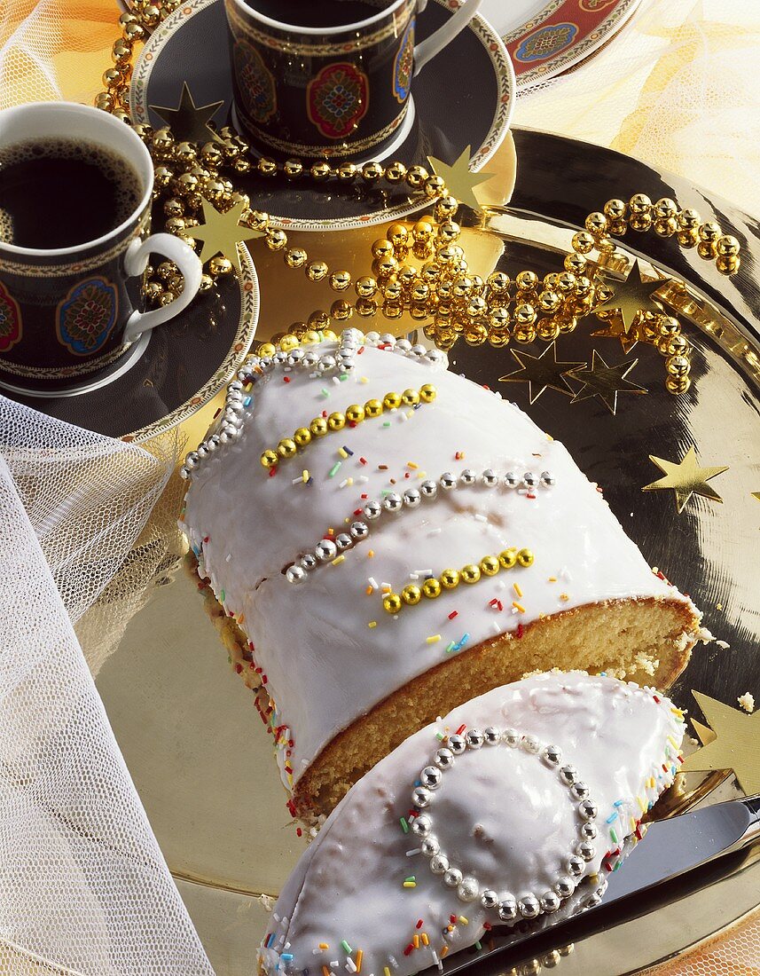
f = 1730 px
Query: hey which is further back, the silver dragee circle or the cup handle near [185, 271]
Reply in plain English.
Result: The cup handle lies farther out.
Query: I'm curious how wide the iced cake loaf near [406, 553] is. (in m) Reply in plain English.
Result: I'd say 0.145 metres.
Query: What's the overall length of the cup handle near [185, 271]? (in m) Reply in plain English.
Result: That's around 0.040 metres.
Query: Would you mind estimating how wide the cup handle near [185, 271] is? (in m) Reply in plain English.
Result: About 0.027 metres.
